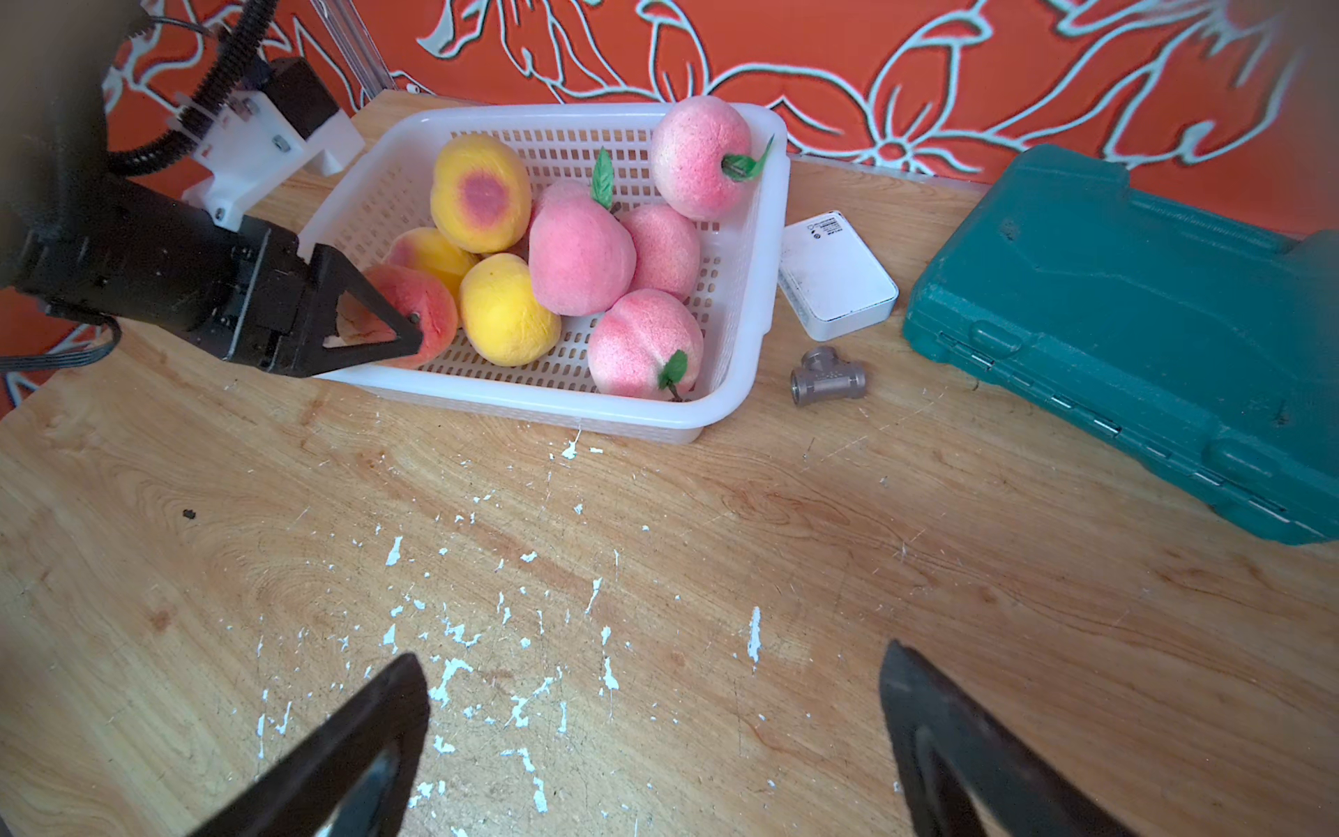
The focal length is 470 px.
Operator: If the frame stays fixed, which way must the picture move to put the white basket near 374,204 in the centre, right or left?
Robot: right
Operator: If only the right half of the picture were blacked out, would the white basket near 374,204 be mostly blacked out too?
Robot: no
